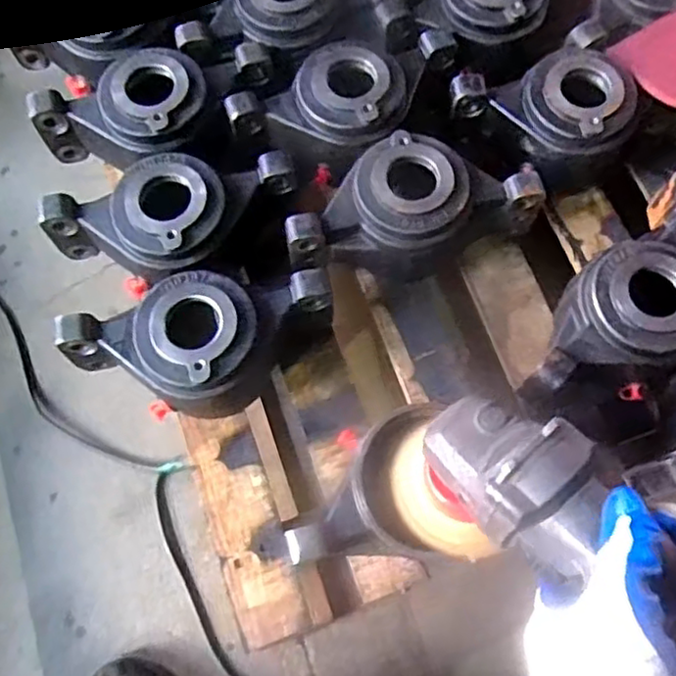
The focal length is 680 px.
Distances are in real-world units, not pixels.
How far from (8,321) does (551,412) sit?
1.954 ft

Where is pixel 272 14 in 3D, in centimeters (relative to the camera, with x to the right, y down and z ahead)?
(-6.4, -31.6, 66.0)

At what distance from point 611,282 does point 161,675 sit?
52.8 centimetres

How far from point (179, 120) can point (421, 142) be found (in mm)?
219

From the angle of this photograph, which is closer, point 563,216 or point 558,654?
point 558,654

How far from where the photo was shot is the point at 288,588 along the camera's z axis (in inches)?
22.56

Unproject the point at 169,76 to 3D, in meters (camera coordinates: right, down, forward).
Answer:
(-0.157, -0.242, 0.627)

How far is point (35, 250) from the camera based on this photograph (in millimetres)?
805

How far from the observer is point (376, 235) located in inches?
23.43

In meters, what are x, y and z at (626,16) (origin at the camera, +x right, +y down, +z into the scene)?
(0.292, -0.326, 0.684)

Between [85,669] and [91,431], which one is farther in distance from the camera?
[91,431]

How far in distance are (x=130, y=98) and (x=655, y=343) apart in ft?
1.658

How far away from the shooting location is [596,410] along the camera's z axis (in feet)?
2.003

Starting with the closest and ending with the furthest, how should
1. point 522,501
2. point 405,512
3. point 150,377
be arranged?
point 522,501 < point 405,512 < point 150,377

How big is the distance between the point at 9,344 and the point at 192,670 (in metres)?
0.402

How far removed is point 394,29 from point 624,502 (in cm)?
51.8

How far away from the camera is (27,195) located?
0.823 metres

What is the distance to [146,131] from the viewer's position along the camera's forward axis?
1.997 feet

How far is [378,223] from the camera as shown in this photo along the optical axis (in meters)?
0.590

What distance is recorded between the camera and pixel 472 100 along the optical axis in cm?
64.0

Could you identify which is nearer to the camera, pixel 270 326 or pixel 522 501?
pixel 522 501

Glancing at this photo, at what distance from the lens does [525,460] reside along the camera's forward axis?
358 mm

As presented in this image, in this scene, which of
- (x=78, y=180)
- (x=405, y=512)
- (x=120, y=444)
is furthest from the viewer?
(x=78, y=180)
